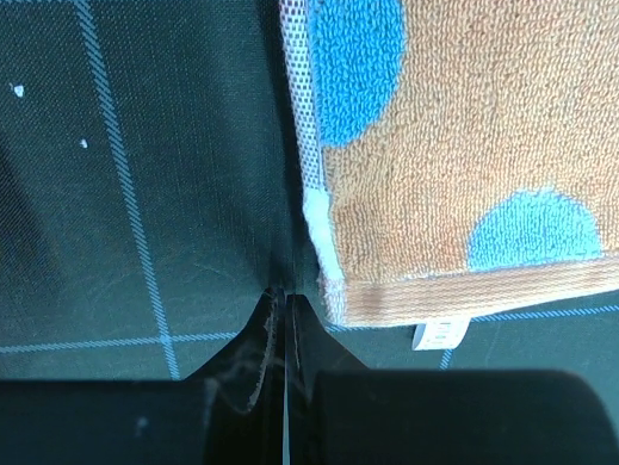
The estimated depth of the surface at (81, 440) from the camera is 0.03 m.
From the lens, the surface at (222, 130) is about 0.12 m away.
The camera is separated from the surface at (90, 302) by 0.15 m.
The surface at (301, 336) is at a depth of 0.10 m.
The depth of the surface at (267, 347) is 0.10 m.
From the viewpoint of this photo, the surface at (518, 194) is 0.13 m away.
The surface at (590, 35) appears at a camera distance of 0.11 m.
